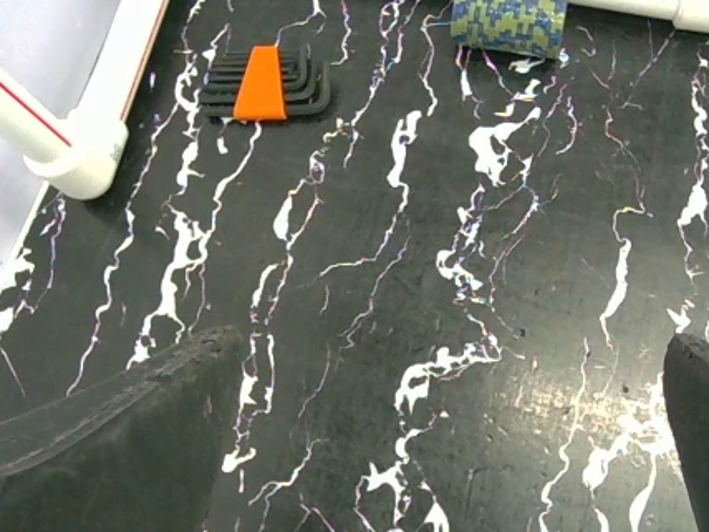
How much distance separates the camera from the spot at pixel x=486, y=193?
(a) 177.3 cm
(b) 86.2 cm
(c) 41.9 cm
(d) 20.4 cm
(c) 41.9 cm
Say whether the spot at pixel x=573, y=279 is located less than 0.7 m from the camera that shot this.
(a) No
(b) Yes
(b) Yes
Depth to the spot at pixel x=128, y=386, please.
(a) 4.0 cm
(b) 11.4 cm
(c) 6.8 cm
(b) 11.4 cm
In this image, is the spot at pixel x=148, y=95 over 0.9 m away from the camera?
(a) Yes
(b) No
(b) No
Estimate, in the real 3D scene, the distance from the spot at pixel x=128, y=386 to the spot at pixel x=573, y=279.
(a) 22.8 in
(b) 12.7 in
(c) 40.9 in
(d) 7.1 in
(b) 12.7 in
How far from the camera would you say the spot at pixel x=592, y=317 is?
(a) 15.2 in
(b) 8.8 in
(a) 15.2 in
